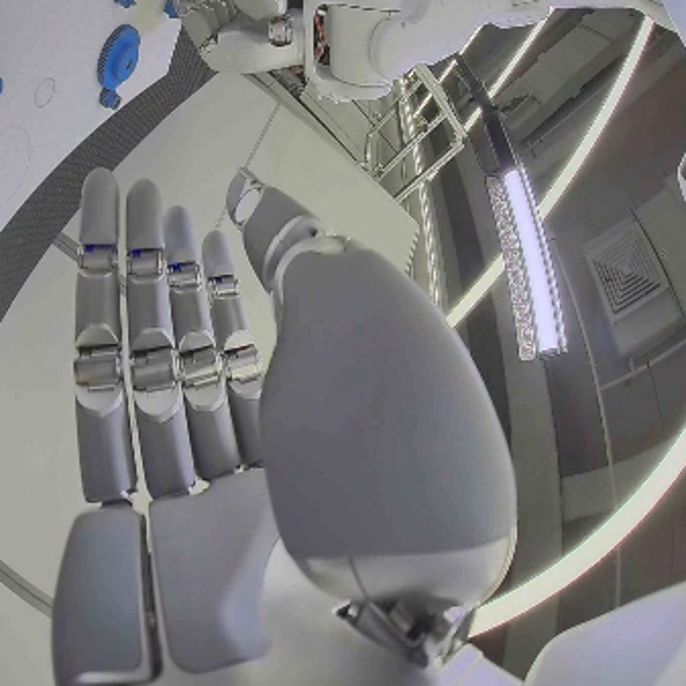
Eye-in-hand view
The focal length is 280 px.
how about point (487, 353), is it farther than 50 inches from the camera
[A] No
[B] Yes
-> B
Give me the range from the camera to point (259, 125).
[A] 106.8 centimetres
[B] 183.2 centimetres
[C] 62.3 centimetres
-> A
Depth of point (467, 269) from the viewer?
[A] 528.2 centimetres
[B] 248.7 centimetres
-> B
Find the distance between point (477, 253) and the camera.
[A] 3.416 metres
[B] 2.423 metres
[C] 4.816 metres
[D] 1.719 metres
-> B
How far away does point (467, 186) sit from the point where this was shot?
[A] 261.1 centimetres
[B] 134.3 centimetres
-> A
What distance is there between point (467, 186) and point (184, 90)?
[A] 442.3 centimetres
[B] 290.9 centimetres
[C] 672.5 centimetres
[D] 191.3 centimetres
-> B
